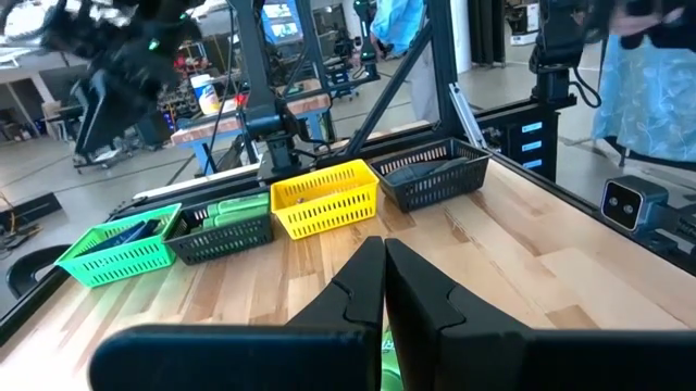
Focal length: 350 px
Is the spot at pixel (235, 196) farther from the camera than the spot at pixel (70, 307)? True or false?
=> True
depth of the spot at pixel (643, 101)
I need it in centimeters. Number only.
=> 194.6
Which is nearest the camera out of the spot at pixel (288, 112) and the spot at pixel (179, 25)?
=> spot at pixel (179, 25)
Say how far the spot at pixel (235, 196) is from the spot at pixel (70, 307). I need it in centimeters. Number only.
=> 31.5
